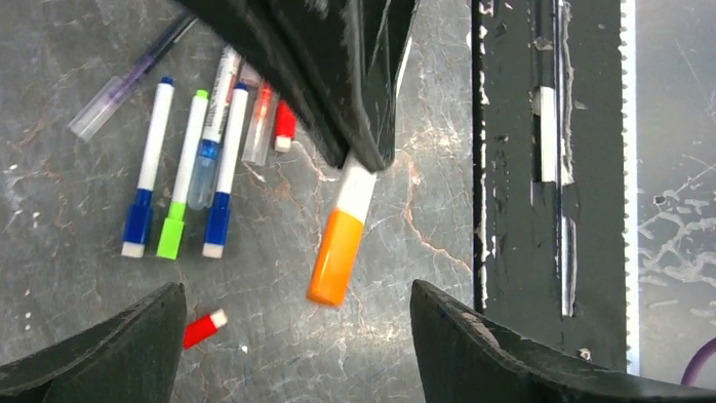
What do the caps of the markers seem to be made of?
Plastic
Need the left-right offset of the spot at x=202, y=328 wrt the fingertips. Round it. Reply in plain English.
It comes to 0.06 m to the left.
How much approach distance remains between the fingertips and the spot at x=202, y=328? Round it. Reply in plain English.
About 0.05 m along the axis.
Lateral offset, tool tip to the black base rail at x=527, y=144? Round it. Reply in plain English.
0.17 m to the right, roughly.
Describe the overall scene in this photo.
Black gripper parts frame a worn, cracked grey surface, with an orange-and-white marker near the centre. Several pens and markers with blue, green and red parts lie to the left. On the right, a scuffed black strip runs beside a white, notched edge.
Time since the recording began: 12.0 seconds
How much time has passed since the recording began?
12.0 seconds have passed since the recording began.
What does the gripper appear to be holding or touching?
An orange-capped white marker
